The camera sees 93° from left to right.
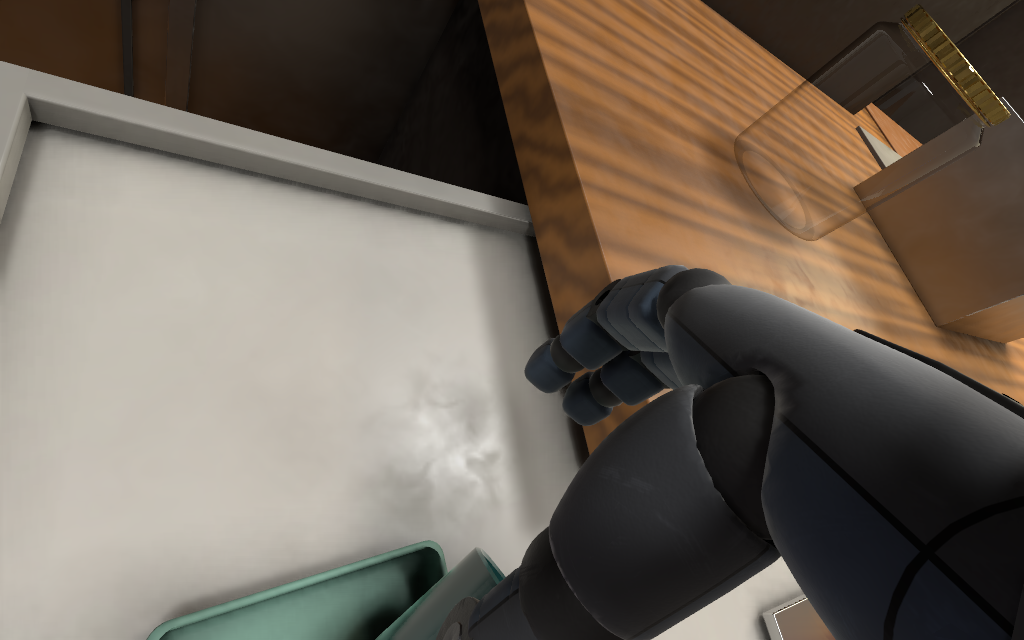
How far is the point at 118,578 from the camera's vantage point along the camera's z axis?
226 mm

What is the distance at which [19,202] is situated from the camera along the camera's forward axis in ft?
0.890

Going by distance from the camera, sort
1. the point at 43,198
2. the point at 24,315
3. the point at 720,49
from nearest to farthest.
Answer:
the point at 24,315 < the point at 43,198 < the point at 720,49

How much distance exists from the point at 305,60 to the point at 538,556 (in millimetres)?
928

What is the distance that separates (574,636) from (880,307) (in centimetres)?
81.8

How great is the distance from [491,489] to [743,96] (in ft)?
2.556

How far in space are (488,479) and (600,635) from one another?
286 mm

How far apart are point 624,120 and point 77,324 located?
0.479 meters

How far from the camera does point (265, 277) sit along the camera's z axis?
0.329 meters

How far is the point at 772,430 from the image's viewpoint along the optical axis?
0.202ft

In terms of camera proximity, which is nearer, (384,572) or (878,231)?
(384,572)

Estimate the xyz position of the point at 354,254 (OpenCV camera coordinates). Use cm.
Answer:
(-12.1, -5.0, 37.6)

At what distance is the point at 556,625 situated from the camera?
0.255 ft

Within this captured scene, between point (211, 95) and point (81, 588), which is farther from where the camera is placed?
point (211, 95)

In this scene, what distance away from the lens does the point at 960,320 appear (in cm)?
80.9

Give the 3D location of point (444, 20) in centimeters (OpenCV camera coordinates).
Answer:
(-10.9, -48.3, 79.1)

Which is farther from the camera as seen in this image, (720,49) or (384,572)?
(720,49)

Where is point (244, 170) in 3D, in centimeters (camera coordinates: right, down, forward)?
(-19.4, -10.9, 35.6)

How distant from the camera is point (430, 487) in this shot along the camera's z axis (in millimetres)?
327

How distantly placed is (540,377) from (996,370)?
1.169 m

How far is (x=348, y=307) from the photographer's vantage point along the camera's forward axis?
353 millimetres

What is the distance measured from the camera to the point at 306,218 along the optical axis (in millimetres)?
367

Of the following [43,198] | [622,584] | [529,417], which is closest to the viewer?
[622,584]
